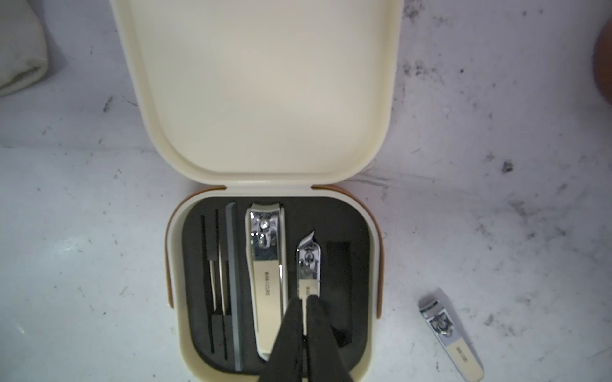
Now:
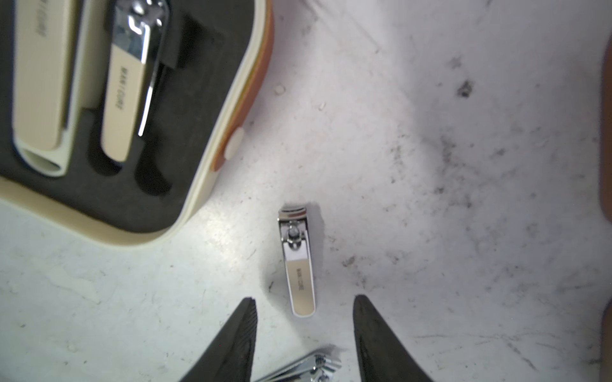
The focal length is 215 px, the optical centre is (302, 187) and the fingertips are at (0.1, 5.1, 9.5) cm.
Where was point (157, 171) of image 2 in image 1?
[337, 330]
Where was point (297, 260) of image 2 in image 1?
[454, 342]
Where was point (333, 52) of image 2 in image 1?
[406, 198]
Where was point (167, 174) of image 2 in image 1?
[341, 329]
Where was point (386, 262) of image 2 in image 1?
[520, 307]
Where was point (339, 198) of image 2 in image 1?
[456, 279]
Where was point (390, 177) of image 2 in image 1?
[486, 246]
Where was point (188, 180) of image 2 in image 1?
[362, 329]
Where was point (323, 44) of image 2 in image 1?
[397, 197]
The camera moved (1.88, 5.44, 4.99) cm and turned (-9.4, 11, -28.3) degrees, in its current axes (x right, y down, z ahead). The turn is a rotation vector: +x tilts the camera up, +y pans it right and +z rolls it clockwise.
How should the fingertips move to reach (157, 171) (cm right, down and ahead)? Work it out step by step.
In image 1: (337, 330)
Lens distortion: small, but non-square pixels can throw off triangulation
Depth ~ 7.8 cm
Right of the camera = (x - centre x) * depth / focal length = (157 - 302) * 7.8 / 215 = -5.3 cm
Down from the camera = (y - centre y) * depth / focal length = (171 - 187) * 7.8 / 215 = -0.6 cm
From the fingertips = (right, down, depth) - fingertips = (-5.3, -0.6, 7.8) - (0.1, 5.1, 9.5) = (-5.4, -5.7, -1.7) cm
Between the fingers? no
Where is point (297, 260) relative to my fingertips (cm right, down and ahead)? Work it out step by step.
In image 1: (454, 342)
Lens distortion: small, but non-square pixels can throw off triangulation
Depth ~ 9.7 cm
Right of the camera ~ -0.2 cm
Down from the camera ~ 3.1 cm
From the fingertips = (right, down, depth) - fingertips = (-0.2, 3.1, 9.7) - (0.1, 5.1, 9.5) = (-0.3, -2.0, 0.2) cm
Between the fingers? maybe
